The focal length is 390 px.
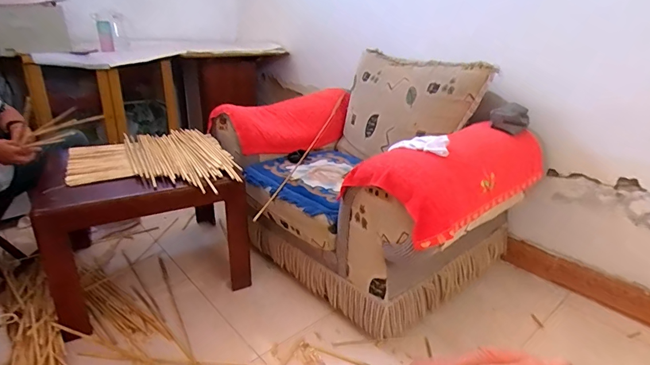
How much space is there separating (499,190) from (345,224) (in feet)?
1.495

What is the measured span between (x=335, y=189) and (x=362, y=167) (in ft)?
0.955

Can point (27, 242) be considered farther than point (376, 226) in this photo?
Yes

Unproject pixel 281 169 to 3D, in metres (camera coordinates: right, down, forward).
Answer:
(-0.170, -0.052, 1.513)

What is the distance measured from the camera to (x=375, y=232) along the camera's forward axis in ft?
3.514

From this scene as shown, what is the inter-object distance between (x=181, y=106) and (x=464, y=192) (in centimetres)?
170.5

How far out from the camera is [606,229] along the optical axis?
51.14 inches

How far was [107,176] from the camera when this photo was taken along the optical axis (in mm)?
1352

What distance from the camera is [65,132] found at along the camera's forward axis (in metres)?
1.209

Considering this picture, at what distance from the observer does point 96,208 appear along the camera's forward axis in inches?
46.20

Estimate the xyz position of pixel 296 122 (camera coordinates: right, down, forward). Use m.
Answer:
(-0.122, -0.253, 1.645)

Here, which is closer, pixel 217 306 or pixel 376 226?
pixel 376 226

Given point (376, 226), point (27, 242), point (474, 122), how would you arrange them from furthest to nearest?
point (27, 242) → point (474, 122) → point (376, 226)

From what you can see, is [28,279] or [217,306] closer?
[28,279]

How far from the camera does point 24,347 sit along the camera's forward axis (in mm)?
1085

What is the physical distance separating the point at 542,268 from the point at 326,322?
33.08 inches

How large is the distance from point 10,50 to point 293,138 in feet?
5.760

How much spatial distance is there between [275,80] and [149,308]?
60.36 inches

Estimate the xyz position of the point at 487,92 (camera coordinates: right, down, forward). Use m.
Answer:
(0.558, -0.309, 1.341)

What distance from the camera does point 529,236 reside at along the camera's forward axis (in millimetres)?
1488

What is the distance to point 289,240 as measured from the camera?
55.41 inches

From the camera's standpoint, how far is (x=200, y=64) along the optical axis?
195.1cm

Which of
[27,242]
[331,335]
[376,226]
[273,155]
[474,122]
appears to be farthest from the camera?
[27,242]
